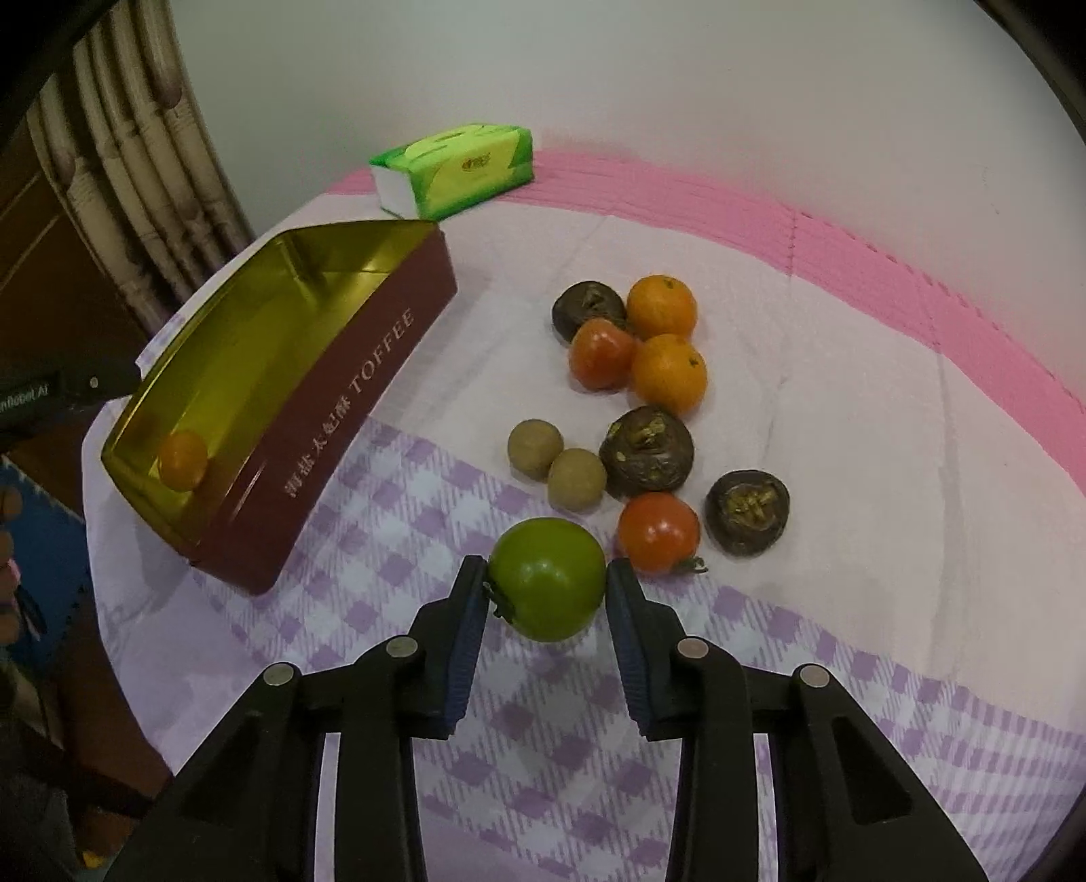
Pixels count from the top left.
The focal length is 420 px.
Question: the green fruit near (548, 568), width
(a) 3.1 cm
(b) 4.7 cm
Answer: (a)

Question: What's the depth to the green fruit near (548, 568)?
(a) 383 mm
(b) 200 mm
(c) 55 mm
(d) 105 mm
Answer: (d)

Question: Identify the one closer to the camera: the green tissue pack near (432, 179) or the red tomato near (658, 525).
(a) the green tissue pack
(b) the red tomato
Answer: (b)

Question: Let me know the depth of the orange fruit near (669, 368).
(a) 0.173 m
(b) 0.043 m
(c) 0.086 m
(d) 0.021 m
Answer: (a)

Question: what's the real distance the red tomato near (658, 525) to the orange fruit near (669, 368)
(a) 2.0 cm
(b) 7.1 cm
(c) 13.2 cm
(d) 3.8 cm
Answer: (b)

